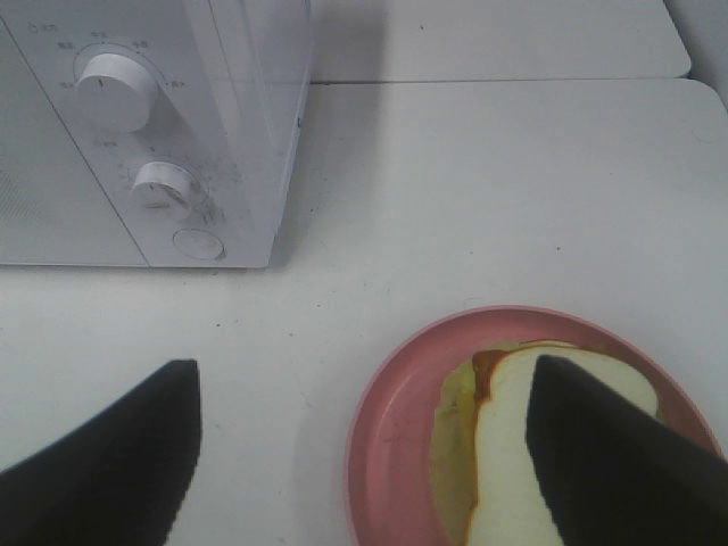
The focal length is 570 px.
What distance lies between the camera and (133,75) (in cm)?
28.6

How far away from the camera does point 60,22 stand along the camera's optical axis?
275 millimetres

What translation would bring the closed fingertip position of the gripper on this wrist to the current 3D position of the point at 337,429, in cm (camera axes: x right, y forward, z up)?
(-1.7, 24.8, -8.4)

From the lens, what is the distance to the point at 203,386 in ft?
1.286

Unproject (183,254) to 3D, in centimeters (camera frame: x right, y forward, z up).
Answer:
(-13.3, 41.9, -0.2)

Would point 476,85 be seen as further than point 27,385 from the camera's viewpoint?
Yes

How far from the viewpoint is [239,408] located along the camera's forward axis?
0.380 metres

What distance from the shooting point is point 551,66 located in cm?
58.9

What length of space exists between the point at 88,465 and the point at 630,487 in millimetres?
76

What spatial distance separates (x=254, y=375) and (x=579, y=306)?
0.238 m

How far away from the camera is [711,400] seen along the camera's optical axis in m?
0.368

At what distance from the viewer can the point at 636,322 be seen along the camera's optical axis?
15.97 inches

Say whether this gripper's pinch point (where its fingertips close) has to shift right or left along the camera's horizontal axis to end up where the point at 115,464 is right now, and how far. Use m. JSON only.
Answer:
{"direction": "left", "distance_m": 0.035}

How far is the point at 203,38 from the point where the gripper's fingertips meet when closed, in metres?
0.231

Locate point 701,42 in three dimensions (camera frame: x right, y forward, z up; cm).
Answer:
(34.3, 58.2, 21.2)

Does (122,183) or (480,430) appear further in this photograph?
(122,183)

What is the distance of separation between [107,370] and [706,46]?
24.47 inches

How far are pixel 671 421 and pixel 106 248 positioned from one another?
394mm

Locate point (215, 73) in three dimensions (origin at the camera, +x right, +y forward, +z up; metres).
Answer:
(-0.079, 0.306, 0.095)

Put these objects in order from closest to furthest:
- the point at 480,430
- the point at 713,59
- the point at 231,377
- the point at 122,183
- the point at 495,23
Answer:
the point at 480,430, the point at 122,183, the point at 231,377, the point at 713,59, the point at 495,23

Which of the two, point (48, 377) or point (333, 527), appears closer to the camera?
point (333, 527)

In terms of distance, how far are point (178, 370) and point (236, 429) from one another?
28.4cm

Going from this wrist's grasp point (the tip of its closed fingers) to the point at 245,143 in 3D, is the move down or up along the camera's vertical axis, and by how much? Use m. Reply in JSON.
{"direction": "up", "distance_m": 0.099}

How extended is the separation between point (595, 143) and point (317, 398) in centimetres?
34.0

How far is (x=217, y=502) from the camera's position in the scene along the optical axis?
34.6 cm

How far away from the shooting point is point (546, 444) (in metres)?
0.111

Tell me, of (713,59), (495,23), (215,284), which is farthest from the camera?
(495,23)
